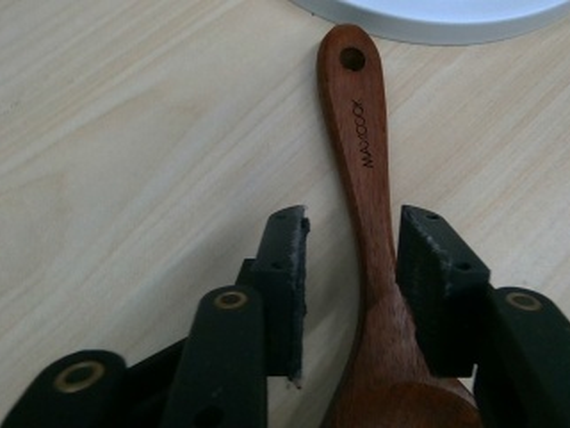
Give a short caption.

Gripper over a wooden utensil

The spoon at (360,134) — depth?

133 mm

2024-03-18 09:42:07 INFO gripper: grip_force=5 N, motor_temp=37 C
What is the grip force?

The grip force is 5 N.

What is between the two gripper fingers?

A wooden spoon

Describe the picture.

A black two-fingered gripper is positioned over a brown wooden spoon on a pale wood-grain surface, with the edge of a white curved object at the top.

